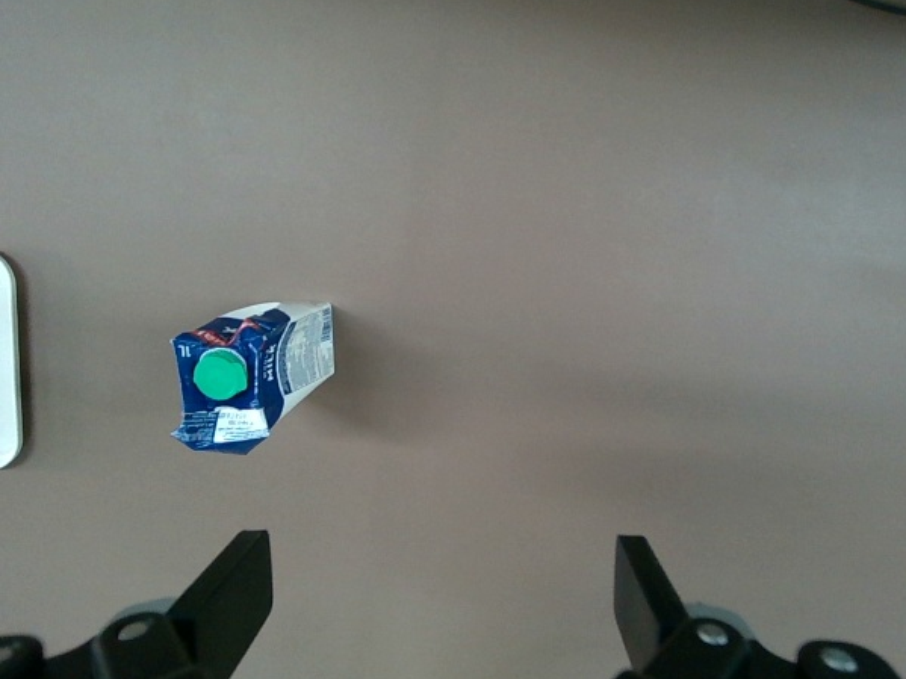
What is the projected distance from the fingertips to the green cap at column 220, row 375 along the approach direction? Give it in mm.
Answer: 208
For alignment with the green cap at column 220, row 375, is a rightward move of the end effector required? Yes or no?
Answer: No
